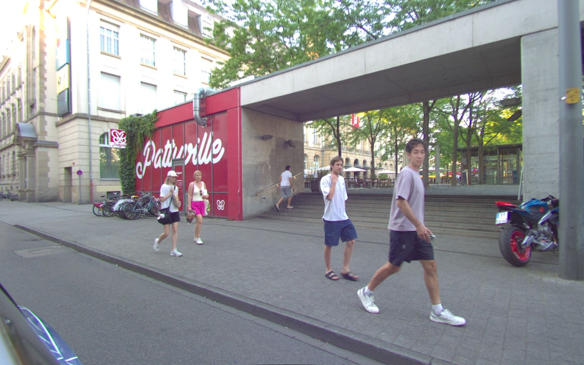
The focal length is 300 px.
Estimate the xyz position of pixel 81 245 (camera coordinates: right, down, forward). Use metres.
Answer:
(-5.25, 1.58, 7.74)

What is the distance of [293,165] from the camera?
13.7m

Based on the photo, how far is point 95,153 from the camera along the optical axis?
25.8 meters

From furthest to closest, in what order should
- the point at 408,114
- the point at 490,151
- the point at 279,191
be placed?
the point at 490,151 > the point at 408,114 > the point at 279,191

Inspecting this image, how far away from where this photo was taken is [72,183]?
27727 mm

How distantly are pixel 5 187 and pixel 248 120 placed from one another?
44865 millimetres

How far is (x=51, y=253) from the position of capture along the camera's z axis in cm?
730

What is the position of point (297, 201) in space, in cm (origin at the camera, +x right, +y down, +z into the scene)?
(41, 83, 1314)

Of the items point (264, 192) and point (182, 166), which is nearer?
point (264, 192)

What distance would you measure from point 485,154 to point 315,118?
34782 millimetres

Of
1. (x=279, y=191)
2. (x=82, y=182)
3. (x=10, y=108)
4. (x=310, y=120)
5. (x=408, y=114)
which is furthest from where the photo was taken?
(x=10, y=108)

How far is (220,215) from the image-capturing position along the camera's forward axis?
12.2m

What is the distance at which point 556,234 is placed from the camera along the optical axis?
16.5 feet

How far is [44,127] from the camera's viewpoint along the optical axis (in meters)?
27.8

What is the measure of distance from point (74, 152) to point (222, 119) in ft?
66.7

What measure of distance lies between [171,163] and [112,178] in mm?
16310

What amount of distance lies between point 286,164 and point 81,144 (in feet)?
68.0

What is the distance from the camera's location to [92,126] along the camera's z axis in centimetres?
2570

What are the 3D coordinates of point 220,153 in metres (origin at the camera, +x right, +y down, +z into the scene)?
(-2.70, -1.09, 12.19)

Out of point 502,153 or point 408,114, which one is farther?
point 502,153

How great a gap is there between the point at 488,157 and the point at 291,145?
34.0 m

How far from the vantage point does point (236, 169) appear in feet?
37.6

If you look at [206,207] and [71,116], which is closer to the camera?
[206,207]
